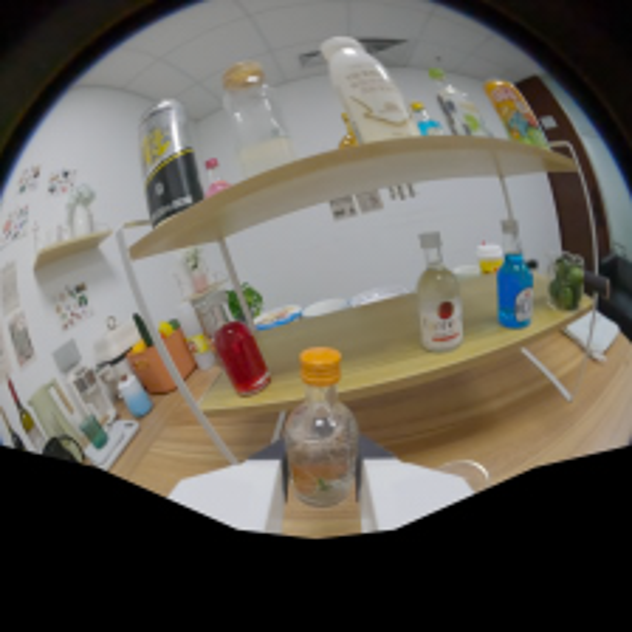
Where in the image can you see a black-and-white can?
(173, 162)

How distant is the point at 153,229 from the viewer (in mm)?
153

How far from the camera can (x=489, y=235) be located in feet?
5.669

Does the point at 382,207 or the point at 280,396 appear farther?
the point at 382,207

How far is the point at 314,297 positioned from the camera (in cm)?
210.0

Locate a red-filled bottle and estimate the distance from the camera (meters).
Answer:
[241,354], 0.207 meters

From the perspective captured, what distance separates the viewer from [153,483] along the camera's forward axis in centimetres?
28.6

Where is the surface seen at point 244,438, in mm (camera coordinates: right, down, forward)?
(-126, 212, 383)

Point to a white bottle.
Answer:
[365, 88]

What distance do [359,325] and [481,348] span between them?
6.01 inches

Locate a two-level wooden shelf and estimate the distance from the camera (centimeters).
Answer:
[382, 359], 21.2 centimeters

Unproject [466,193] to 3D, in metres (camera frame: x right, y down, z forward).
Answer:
(1.305, -1.079, 1.628)

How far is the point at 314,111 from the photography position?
1.518 m

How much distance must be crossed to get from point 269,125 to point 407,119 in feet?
0.342

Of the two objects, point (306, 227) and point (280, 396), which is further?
point (306, 227)

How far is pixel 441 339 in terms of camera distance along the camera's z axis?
0.184m

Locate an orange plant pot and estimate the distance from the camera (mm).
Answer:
(153, 365), 576 mm

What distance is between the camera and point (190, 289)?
4.349 feet

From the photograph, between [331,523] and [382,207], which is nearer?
[331,523]

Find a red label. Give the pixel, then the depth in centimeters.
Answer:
(444,308), 17.3 centimeters

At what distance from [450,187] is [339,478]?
2.237 m

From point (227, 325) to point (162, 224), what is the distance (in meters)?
0.104

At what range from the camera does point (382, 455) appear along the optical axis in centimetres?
9.3
